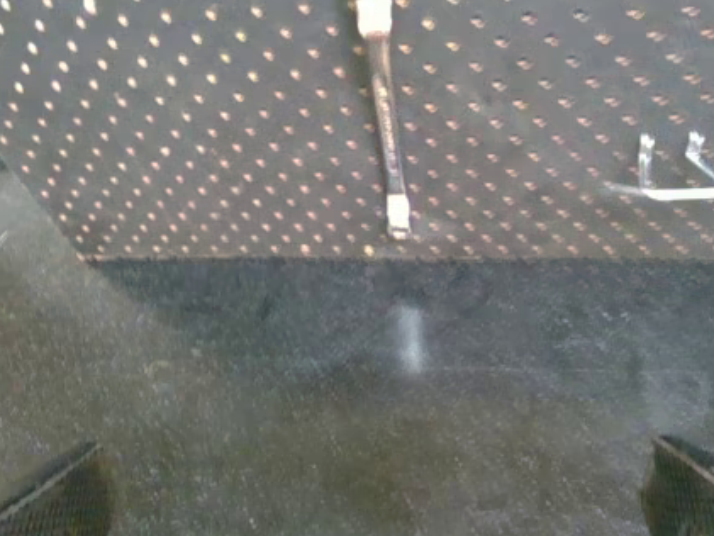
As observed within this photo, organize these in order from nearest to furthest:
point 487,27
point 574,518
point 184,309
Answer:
point 487,27 → point 574,518 → point 184,309

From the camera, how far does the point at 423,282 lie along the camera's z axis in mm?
428

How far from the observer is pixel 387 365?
39.5 cm

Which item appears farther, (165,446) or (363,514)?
(165,446)

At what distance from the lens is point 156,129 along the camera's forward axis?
1.187 feet

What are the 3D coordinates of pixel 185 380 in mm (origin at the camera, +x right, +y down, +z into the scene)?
(-127, 84, 409)

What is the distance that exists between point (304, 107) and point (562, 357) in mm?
240

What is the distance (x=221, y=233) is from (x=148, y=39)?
0.541 feet

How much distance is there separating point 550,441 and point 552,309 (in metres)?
0.097

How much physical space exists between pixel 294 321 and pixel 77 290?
197 millimetres

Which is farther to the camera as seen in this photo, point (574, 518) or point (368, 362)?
point (368, 362)

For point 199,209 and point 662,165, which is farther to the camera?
point 199,209

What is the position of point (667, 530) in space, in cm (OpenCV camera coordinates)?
(4.9, 4.1, 8.5)

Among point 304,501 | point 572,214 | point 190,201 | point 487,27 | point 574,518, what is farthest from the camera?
point 190,201

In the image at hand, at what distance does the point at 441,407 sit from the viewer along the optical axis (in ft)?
1.222

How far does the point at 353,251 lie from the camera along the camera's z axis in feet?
1.444

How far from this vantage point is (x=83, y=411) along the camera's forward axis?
406mm

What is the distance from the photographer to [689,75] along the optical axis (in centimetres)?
28.9

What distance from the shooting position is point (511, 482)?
340 millimetres

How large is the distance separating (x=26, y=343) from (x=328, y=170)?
28.9 cm

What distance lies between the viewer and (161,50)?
0.315 meters

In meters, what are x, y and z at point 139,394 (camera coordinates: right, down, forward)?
(-0.161, 0.094, 0.408)

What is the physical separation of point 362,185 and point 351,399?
0.149 m
